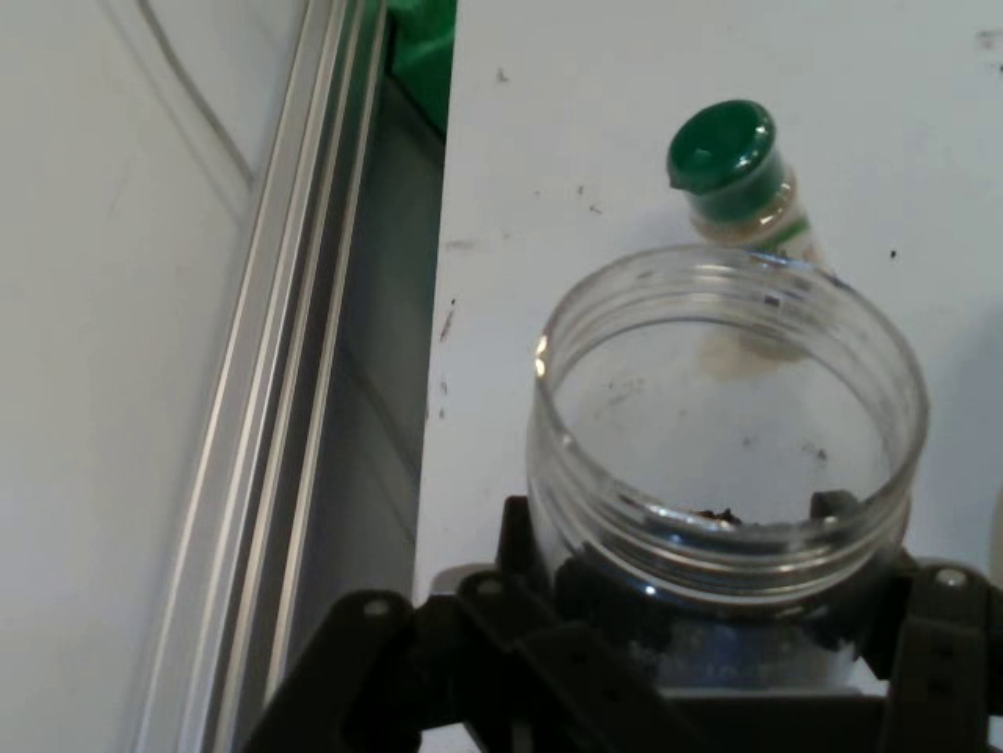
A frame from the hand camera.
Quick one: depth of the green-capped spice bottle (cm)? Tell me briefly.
The depth of the green-capped spice bottle is 31.3 cm.
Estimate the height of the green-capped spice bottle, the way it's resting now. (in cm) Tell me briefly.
As it sits, the green-capped spice bottle is 10.4 cm tall.
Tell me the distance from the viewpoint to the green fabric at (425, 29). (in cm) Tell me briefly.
The estimated depth of the green fabric at (425, 29) from the camera is 85.1 cm.
